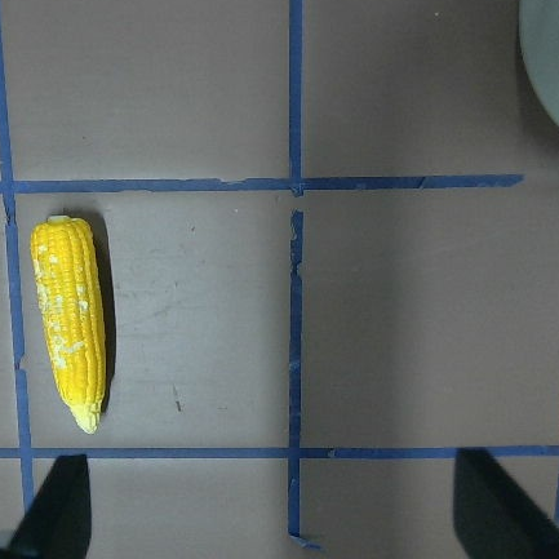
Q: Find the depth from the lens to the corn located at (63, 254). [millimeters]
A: 458
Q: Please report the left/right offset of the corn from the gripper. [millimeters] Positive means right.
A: -134
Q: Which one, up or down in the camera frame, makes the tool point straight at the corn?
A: up
